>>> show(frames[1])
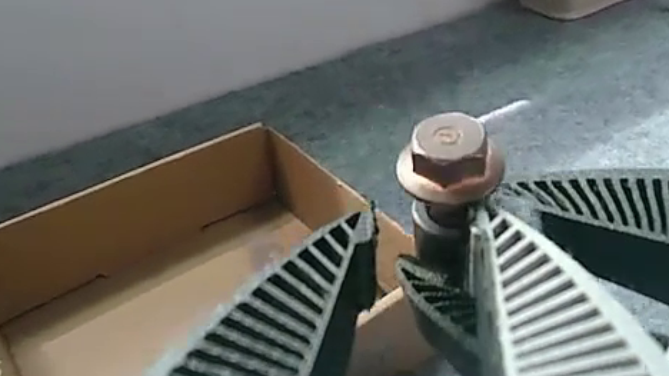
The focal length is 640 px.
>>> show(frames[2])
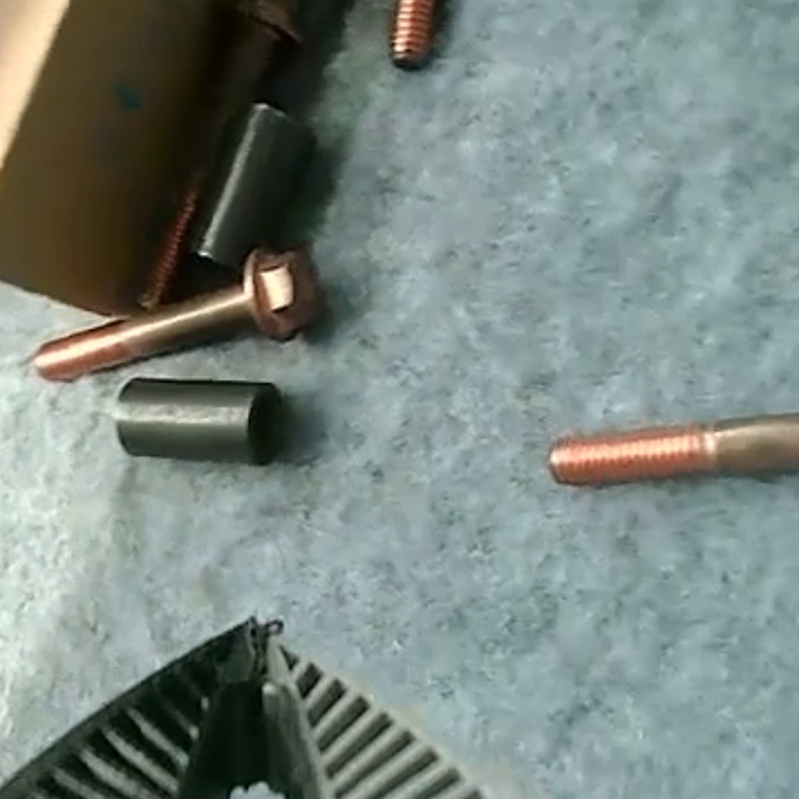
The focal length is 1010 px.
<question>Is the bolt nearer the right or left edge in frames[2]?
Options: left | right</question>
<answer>left</answer>
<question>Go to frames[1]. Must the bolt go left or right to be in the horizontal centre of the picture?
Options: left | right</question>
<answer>left</answer>
